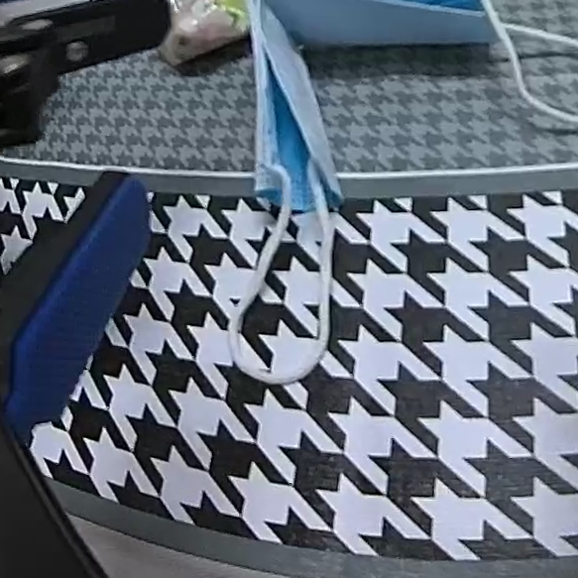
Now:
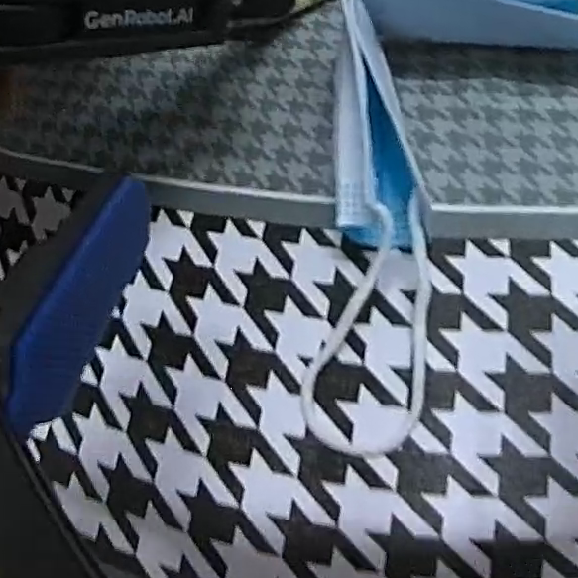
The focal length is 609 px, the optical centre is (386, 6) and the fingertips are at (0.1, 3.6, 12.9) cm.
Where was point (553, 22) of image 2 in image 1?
[440, 17]
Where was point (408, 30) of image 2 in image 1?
[318, 33]
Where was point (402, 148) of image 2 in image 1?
[299, 128]
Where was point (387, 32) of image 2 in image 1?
[301, 37]
